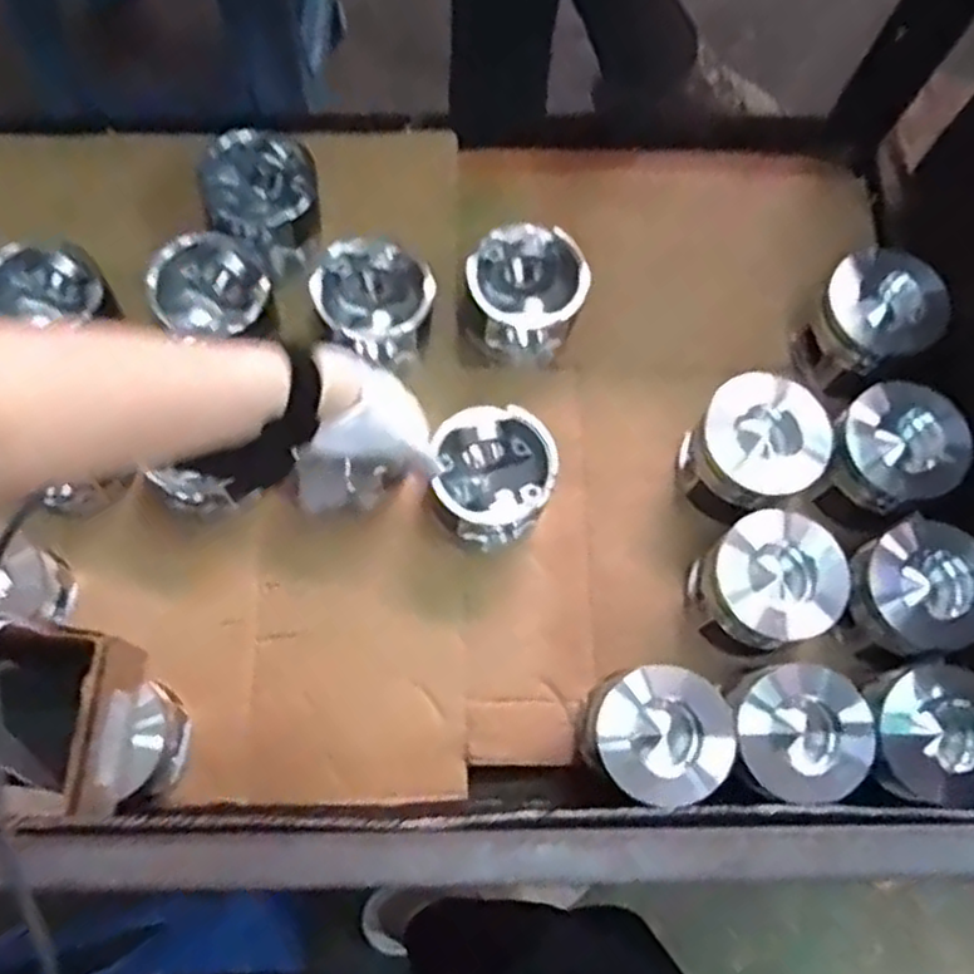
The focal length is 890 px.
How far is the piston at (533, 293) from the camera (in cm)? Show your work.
Edge pixels: (525, 222), (525, 364)
Physical size ≈ 14.1 cm
Apparent size = 364 - 222 = 142 px
Depth = focal length × physical size / apparent size = 890 × 14.1 / 142 = 88.4 cm
